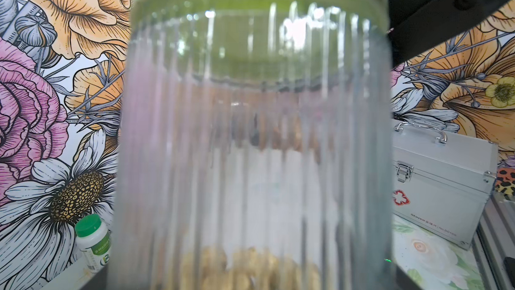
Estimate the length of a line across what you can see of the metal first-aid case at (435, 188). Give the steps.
Real size ≈ 21.1 cm
Edges: (426, 228), (448, 132)
Apparent size = √((448 - 426)² + (228 - 132)²) = 98 px
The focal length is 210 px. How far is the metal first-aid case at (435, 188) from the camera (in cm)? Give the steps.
Distance from the camera = focal length × real size / apparent size = 210 × 21.1 / 98 = 45.2 cm
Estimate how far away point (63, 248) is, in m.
0.445
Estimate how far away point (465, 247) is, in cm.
42.1
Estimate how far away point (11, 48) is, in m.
0.353
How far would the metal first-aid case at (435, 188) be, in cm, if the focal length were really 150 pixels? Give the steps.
Distance from the camera = focal length × real size / apparent size = 150 × 21.1 / 98 = 32.3 cm
